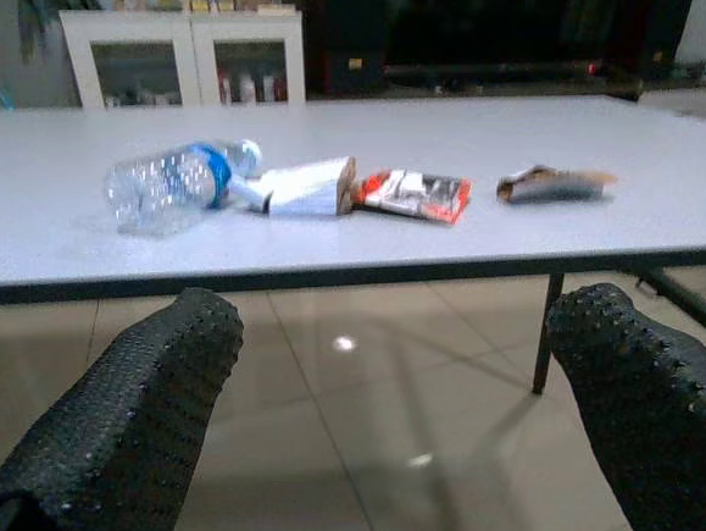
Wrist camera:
Not the pixel distance, the real one: how far is the spot at pixel (7, 256) from the spot at pixel (665, 521)? In cm, please. Round it. ~37 cm.
Tell me the depth offset from the spot at pixel (665, 521) to the spot at pixel (117, 184). In cm, please. Round it. ~29 cm.
Find the real distance, not the image one, between the spot at pixel (605, 198) and the spot at pixel (388, 236). In cm, please. Round it. ~20 cm.
Find which of the spot at pixel (388, 236) and the spot at pixel (638, 508) lies farther from the camera. The spot at pixel (388, 236).
Is the spot at pixel (605, 198) more in the foreground than the spot at pixel (7, 256)? No.
Checking: how far is the spot at pixel (517, 255) from my camera right now? In cm, please. Round it. ~33 cm.
